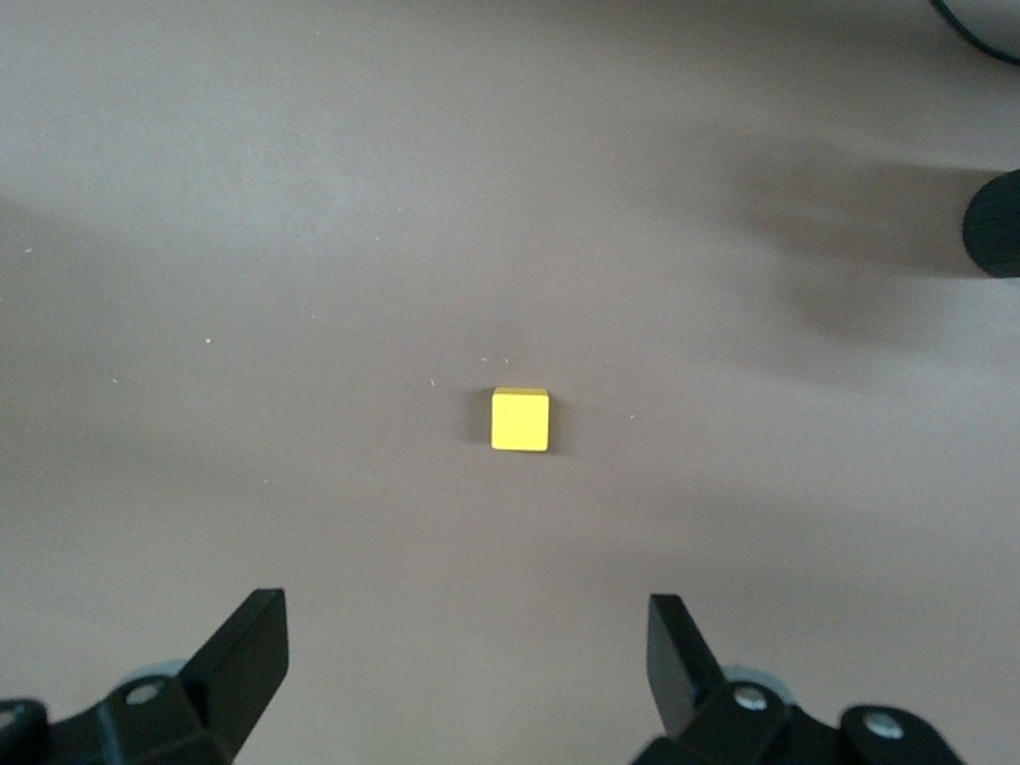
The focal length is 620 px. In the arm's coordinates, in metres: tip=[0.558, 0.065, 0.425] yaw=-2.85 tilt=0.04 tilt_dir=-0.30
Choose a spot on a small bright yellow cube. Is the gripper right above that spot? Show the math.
Small bright yellow cube: pixel (518, 407)
Spot straight below the gripper: (511, 412)
Offset right in the picture ≈ 0.007 m
Offset up in the picture ≈ 0.004 m
Picture right, in the arm's axes = (cos(yaw), sin(yaw)) = (cos(-2.85), sin(-2.85)) = (-0.958, -0.287)
Picture up, in the arm's axes = (-sin(yaw), cos(yaw)) = (0.287, -0.958)
Move = offset right · picture right + offset up · picture up = 0.007 · (-0.958, -0.287) + 0.004 · (0.287, -0.958) = (-0.006, -0.006) m
Target = tip + move = (0.558, 0.065) + (-0.006, -0.006) = (0.552, 0.059) m
Length of the move = √((-0.006)² + (-0.006)²) = 0.008 m
Lined up (within 0.02 m)? 0.008 < 0.02, so yes
